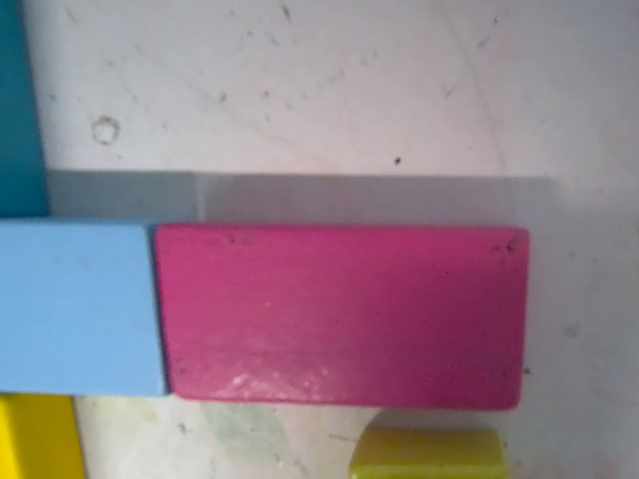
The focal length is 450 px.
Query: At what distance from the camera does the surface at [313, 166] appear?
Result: The camera is 9 centimeters from the surface at [313, 166].
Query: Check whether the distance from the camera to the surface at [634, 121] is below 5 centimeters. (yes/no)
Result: no
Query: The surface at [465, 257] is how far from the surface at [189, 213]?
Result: That's roughly 5 centimeters.
